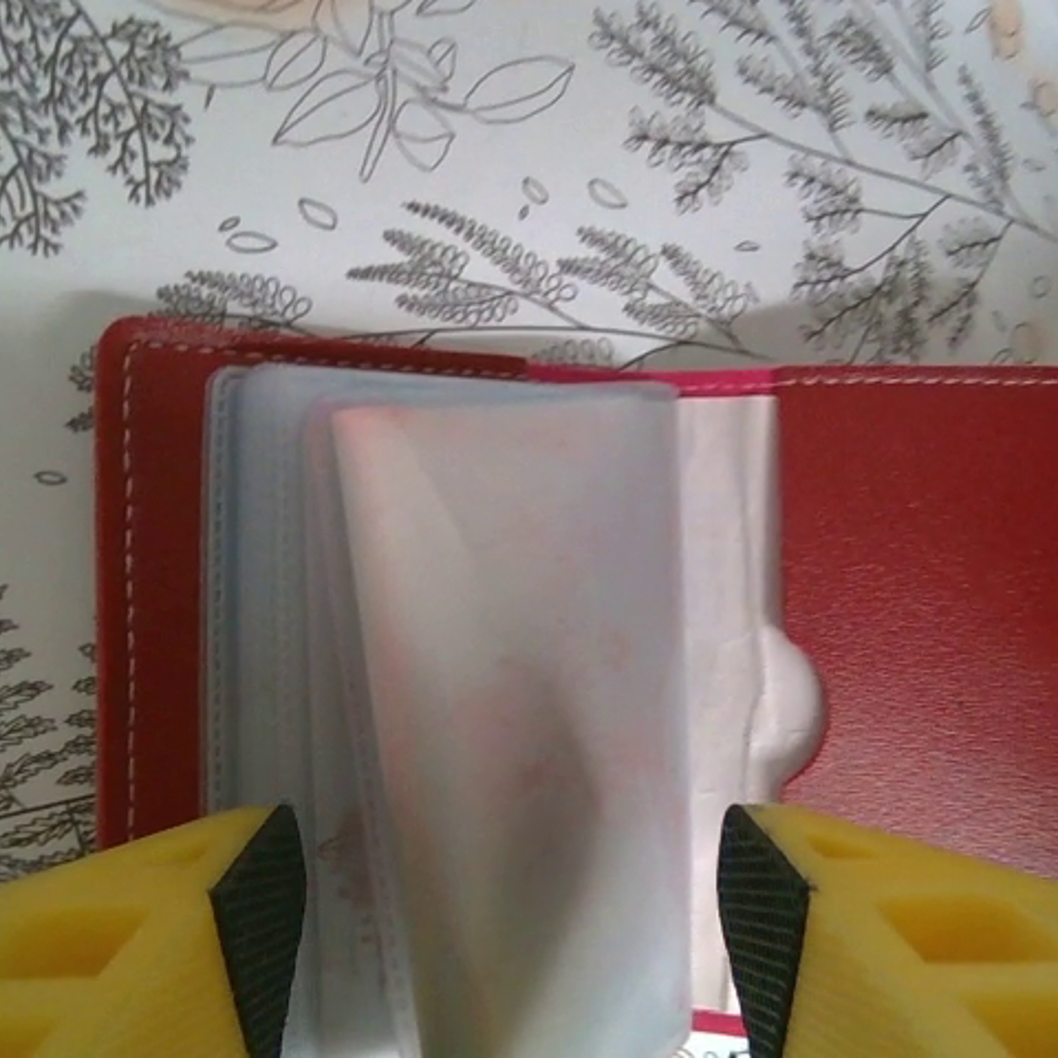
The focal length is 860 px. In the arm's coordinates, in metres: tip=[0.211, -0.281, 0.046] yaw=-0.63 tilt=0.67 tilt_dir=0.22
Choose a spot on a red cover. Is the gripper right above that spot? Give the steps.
Red cover: at (973, 596)
Going straight down, the gripper lands at: (468, 818)
Gap right in the image ≈ 0.078 m
Gap up in the image ≈ 0.025 m
Image right, in the arm's axes = (cos(yaw), sin(yaw)) = (cos(-0.63), sin(-0.63)) = (0.808, -0.589)
Image up, in the arm's axes = (-sin(yaw), cos(yaw)) = (0.589, 0.808)
Move = gap right × image right + gap up × image up = 0.078 × (0.808, -0.589) + 0.025 × (0.589, 0.808) = (0.078, -0.026) m
Target = tip + move = (0.211, -0.281) + (0.078, -0.026) = (0.289, -0.307) m
Length of the move = √(0.078² + (-0.026)²) = 0.082 m
Lined up (within 0.02 m)? 0.082 ≥ 0.02, so no
